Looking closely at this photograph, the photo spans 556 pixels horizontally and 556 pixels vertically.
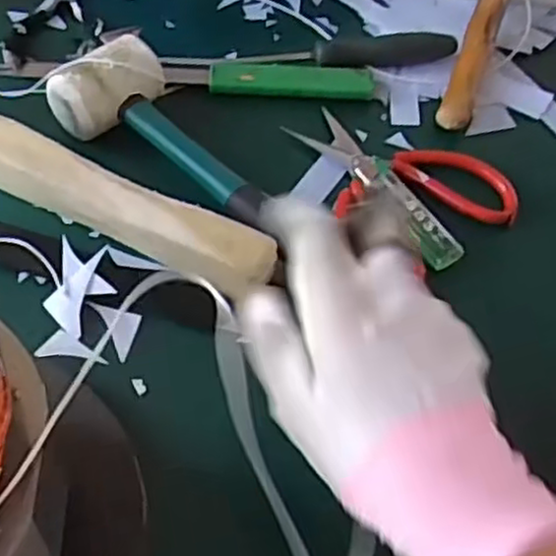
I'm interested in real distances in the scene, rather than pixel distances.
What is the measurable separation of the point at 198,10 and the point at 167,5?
2.5 centimetres

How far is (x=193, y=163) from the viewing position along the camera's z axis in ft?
1.531

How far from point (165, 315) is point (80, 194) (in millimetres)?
87

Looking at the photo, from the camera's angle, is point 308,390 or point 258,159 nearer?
point 308,390

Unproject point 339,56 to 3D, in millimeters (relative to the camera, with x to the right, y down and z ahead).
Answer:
(43, -160, 545)

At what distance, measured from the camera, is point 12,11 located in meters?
0.565

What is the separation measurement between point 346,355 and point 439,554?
2.82 inches

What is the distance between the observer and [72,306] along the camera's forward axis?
0.417 meters

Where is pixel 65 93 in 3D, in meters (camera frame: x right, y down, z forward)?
(-0.135, -0.117, 0.467)

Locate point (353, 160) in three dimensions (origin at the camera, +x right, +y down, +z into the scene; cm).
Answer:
(5.0, -7.7, 49.9)

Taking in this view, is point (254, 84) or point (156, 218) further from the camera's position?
point (254, 84)

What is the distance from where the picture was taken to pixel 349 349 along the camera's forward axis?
0.263 meters

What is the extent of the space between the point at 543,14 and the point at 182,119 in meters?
0.308

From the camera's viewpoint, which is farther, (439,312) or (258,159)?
(258,159)

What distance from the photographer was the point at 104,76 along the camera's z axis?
0.472 metres

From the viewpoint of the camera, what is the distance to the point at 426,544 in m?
0.245

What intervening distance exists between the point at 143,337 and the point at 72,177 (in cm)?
10.3

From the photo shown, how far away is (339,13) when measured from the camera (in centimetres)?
59.2

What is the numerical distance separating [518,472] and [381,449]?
0.168ft

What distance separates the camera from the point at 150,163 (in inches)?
19.09

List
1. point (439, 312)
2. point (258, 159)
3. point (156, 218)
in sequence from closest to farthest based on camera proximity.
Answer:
point (439, 312), point (156, 218), point (258, 159)

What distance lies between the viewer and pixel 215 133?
1.666ft

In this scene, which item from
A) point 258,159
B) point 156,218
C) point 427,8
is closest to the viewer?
point 156,218
